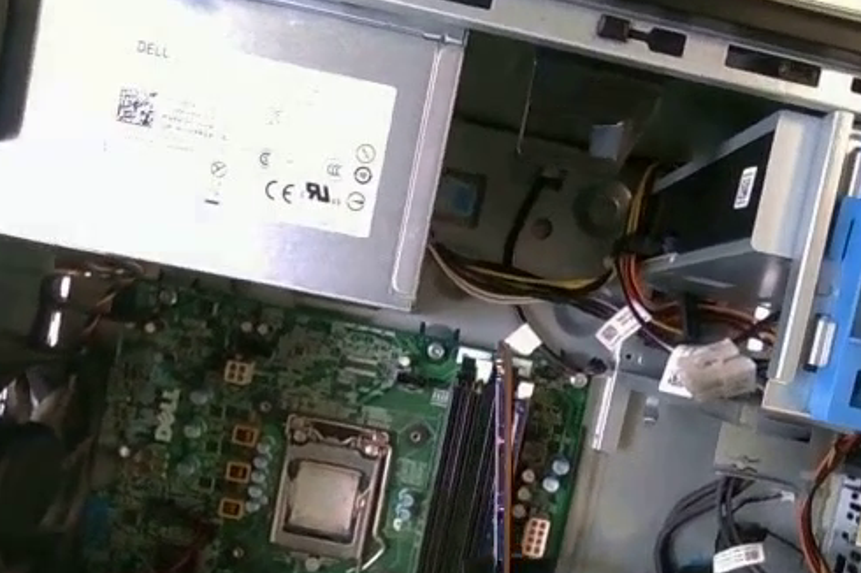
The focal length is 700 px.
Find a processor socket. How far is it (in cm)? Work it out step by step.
Location: (336, 461)
Edges: (320, 556), (340, 422)
Size in pixels = √((340 - 320)² + (556 - 422)²) = 135 px
Real size ≈ 6.7 cm
Distance from the camera = focal length × real size / size in pixels = 700 × 6.7 / 135 = 34.7 cm
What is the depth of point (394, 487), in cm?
34.8
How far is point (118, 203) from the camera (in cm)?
19.3
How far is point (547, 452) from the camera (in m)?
0.347
